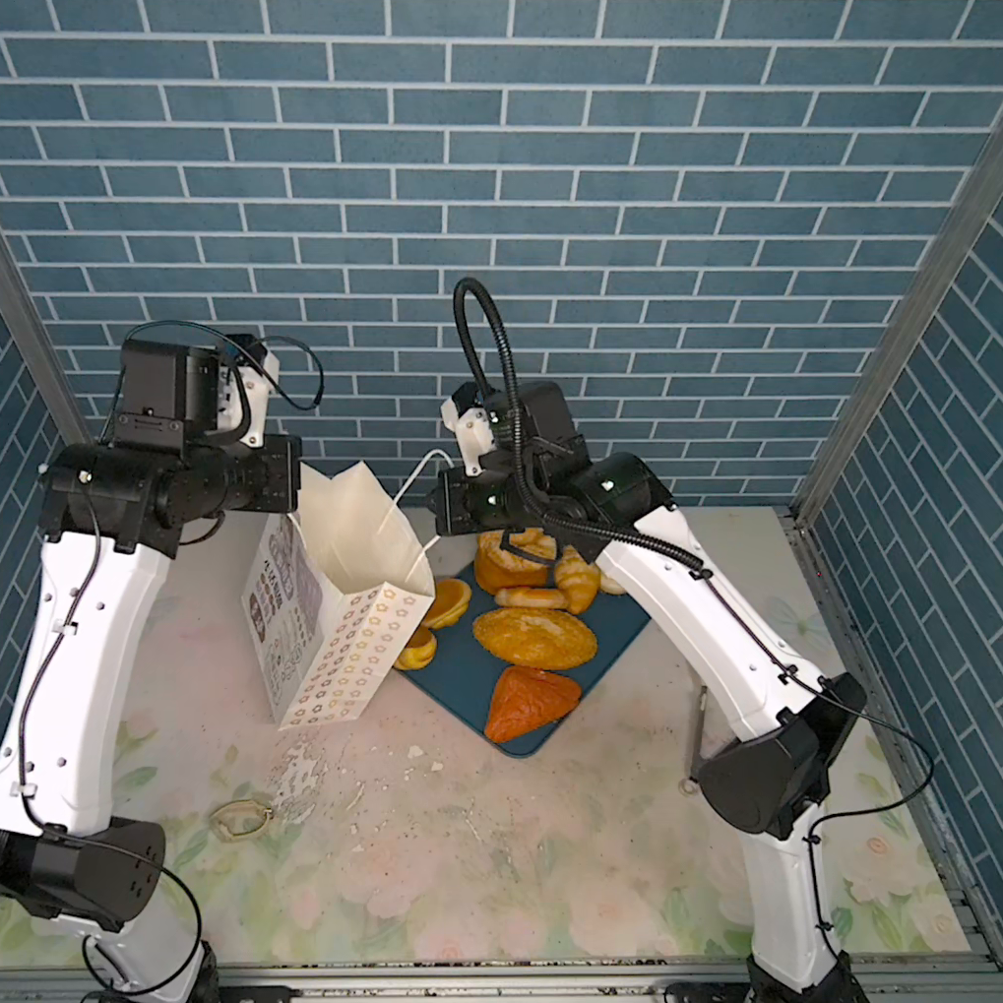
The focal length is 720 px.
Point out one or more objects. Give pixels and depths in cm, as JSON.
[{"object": "dark blue tray mat", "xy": [501, 671], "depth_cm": 101.6}, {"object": "large oval seeded bread", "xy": [505, 634], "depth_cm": 101.8}]
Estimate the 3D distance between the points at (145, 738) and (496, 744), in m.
0.470
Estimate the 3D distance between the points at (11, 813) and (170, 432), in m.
0.258
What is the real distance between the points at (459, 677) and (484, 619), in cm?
9.4
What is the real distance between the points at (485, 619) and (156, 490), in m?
0.651
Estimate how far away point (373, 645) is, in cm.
83.6
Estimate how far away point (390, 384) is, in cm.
108.7
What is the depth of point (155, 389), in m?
0.496
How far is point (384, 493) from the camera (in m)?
0.850
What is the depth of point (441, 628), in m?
1.054
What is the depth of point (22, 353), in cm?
102.1
